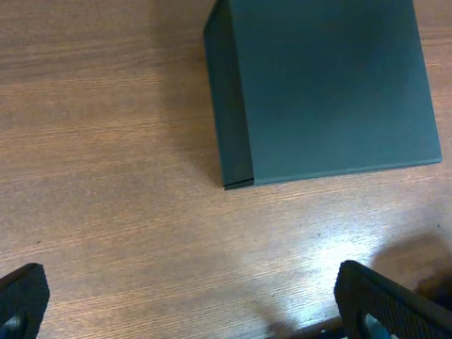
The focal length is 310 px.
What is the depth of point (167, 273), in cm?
31.3
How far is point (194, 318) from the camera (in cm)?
31.4
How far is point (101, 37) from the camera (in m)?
0.321
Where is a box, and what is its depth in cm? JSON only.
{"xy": [321, 99], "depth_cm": 27.5}
